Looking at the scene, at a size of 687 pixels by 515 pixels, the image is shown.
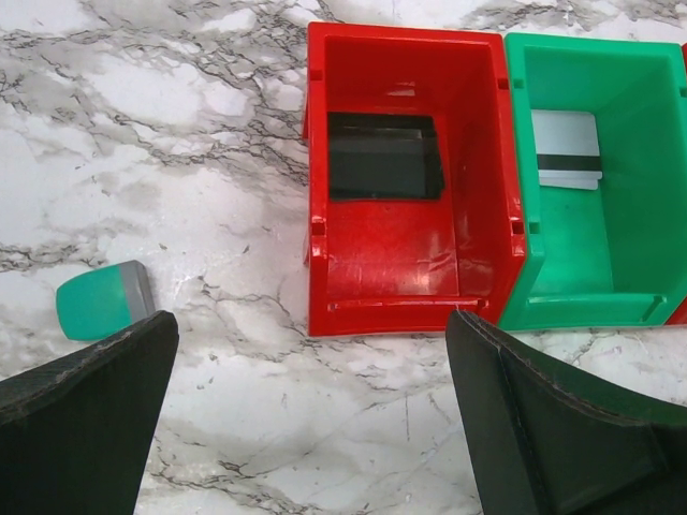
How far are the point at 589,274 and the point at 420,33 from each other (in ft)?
0.69

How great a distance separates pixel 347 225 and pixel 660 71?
0.23 metres

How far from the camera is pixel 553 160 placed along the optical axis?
1.159 feet

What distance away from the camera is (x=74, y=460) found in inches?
3.44

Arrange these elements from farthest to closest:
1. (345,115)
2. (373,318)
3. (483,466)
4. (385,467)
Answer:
1. (345,115)
2. (385,467)
3. (373,318)
4. (483,466)

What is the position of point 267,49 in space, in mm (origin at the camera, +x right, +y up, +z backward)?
(-57, 155, -346)

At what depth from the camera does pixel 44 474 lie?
0.08 metres

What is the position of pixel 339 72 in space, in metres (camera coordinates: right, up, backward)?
(-0.002, 0.117, -0.293)

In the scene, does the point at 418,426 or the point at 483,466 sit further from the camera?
the point at 418,426

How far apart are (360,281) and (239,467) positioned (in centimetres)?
14.3

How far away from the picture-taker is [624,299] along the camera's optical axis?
29.9 cm

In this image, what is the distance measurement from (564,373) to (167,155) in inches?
11.75

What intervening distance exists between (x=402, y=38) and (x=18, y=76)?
26.4 cm

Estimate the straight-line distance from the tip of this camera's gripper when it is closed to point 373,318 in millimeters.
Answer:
136

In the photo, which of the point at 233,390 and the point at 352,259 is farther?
the point at 352,259

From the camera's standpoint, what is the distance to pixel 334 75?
29.6 centimetres

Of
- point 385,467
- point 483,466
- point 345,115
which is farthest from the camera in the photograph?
point 345,115

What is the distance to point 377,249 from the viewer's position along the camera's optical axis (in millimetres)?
328

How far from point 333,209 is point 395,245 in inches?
1.99

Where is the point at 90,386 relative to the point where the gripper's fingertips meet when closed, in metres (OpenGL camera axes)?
(-0.042, -0.006, 0.056)

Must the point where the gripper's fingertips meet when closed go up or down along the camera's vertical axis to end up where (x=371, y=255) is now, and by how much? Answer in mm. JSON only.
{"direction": "up", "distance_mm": 22}

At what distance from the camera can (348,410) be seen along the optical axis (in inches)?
12.09

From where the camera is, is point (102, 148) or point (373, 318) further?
point (102, 148)

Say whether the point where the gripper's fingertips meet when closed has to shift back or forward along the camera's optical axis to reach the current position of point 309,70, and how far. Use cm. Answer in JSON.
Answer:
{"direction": "forward", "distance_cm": 11.3}

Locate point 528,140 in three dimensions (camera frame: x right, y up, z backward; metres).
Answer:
(0.108, 0.069, -0.273)

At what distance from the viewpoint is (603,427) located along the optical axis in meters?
0.07

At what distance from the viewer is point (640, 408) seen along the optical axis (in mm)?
72
